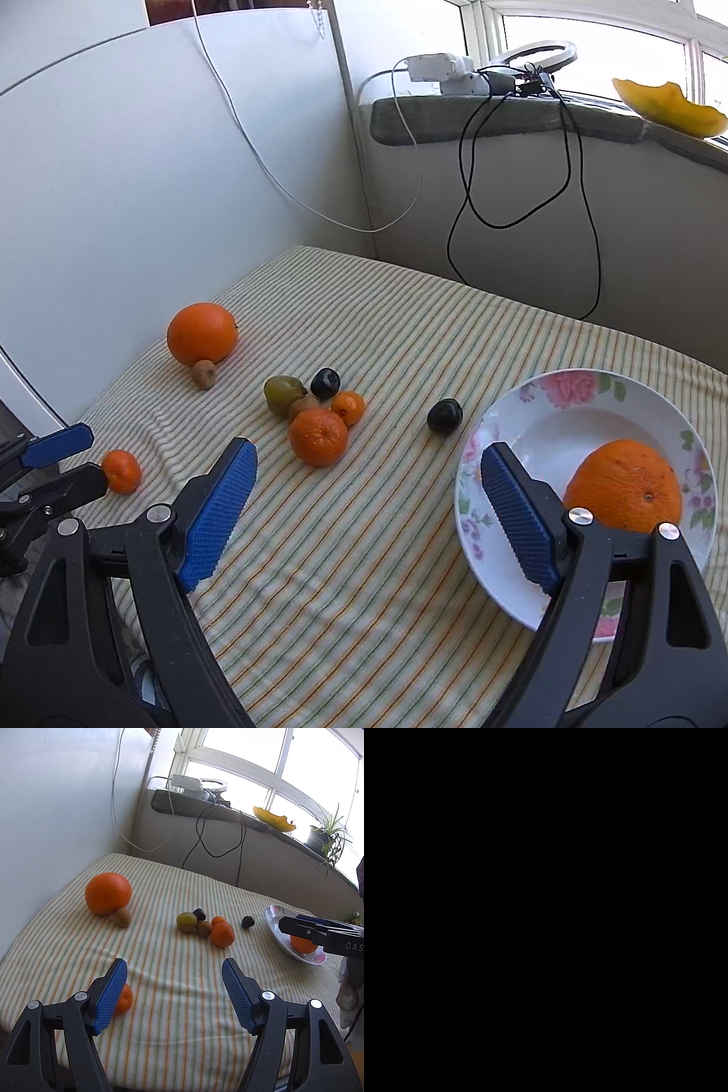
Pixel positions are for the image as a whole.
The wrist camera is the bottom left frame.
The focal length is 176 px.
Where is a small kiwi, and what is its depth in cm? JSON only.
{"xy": [123, 917], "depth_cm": 24.5}
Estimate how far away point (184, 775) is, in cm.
98.7
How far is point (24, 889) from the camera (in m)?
0.183
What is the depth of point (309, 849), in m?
0.517
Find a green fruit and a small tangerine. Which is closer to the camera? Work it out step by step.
Green fruit: at (186, 921), depth ≈ 26.6 cm
Small tangerine: at (124, 998), depth ≈ 14.7 cm
Depths: 14.7 < 26.6
Closer to the camera: small tangerine
